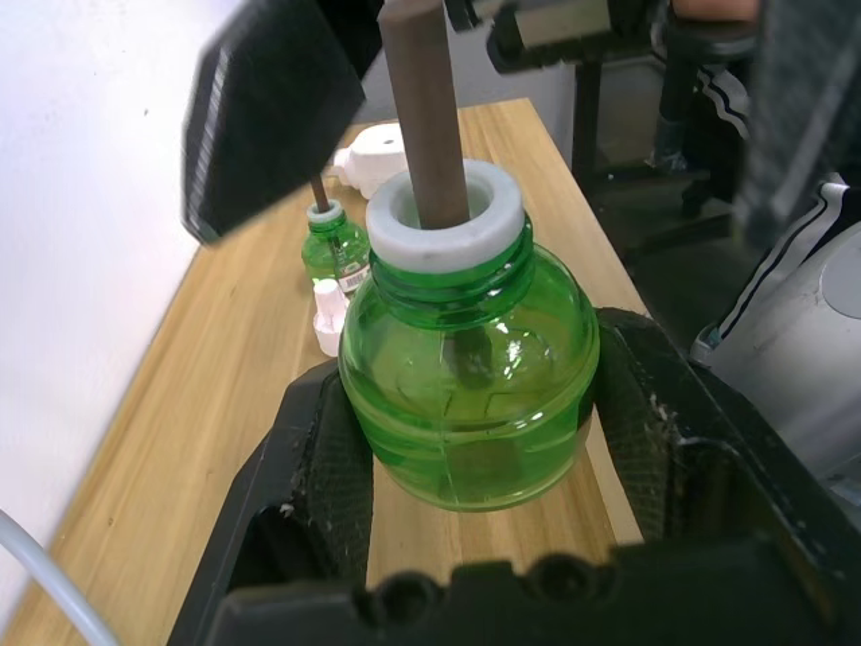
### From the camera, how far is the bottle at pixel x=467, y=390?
~0.076 metres

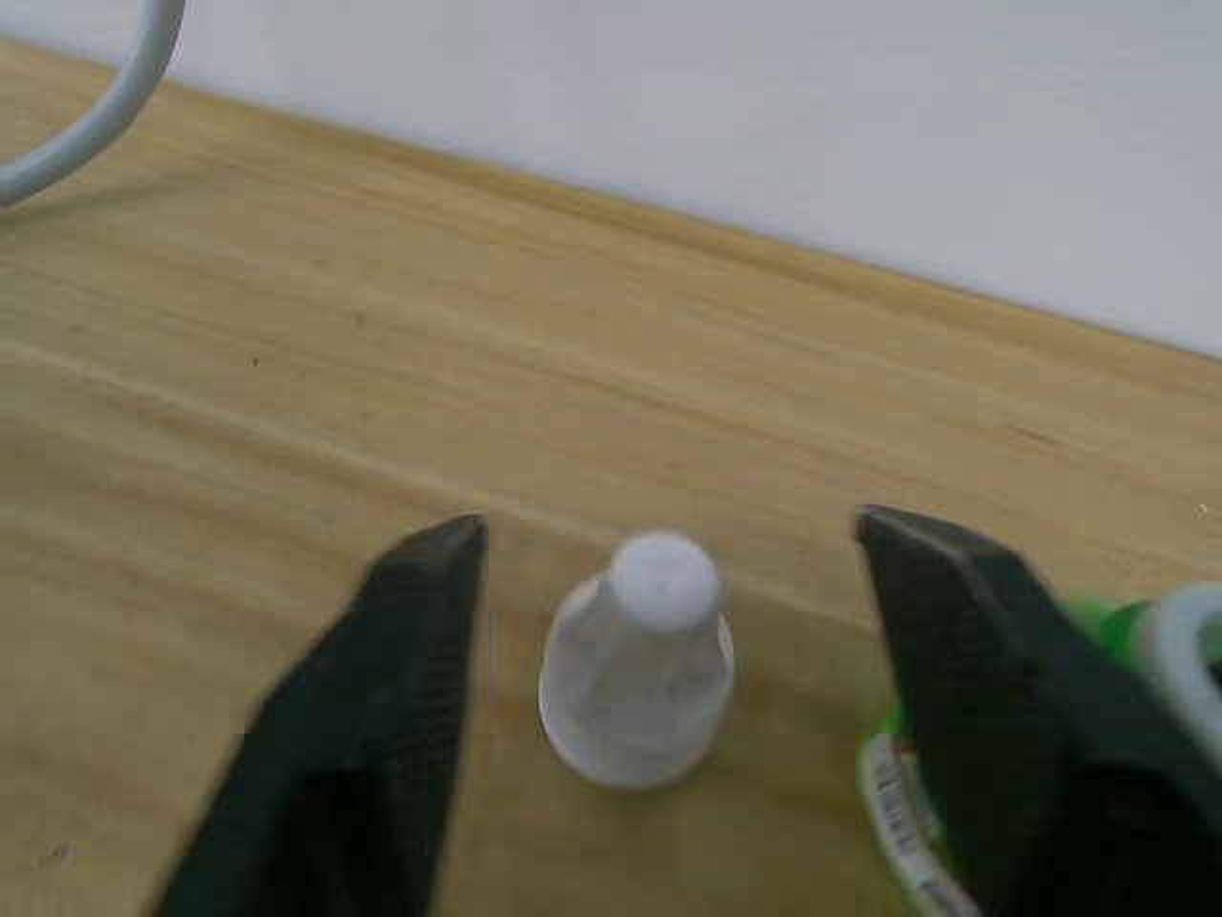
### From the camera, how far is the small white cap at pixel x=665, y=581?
~0.090 metres

